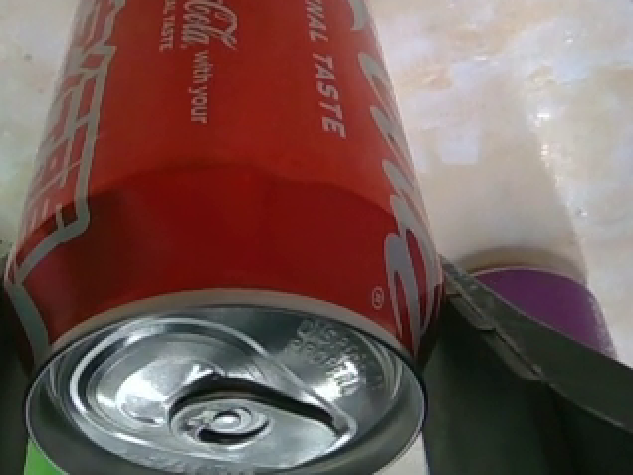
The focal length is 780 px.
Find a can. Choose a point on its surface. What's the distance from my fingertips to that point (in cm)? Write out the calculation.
Where the fingertips would meet: at (234, 253), depth ≈ 14.9 cm
Can: at (225, 265), depth ≈ 9.6 cm
Forward = object depth - fingertip depth = 9.6 - 14.9 = -5.3 cm
Right of the fingertips ≈ 0.0 cm
Down from the fingertips ≈ -0.6 cm
Total distance = √(forward² + right² + down²) = √((-5.3)² + 0.0² + (-0.6)²) = 5.3 cm
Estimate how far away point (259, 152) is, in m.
0.107
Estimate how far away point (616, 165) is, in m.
0.233
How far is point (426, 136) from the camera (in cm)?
22.6
